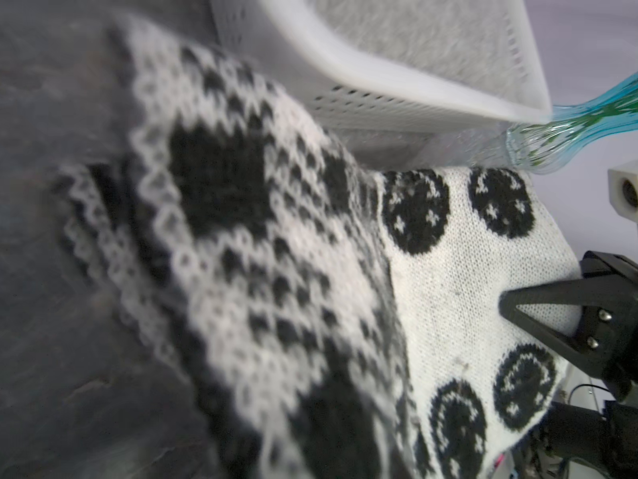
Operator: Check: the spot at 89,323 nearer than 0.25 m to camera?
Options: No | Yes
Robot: Yes
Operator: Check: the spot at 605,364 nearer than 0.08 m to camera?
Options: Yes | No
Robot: No
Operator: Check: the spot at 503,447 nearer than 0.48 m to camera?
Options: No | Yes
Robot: Yes
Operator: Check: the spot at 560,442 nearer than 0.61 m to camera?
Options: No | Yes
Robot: Yes
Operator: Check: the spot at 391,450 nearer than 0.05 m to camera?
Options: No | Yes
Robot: No
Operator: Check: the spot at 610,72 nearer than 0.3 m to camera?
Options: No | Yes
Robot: No
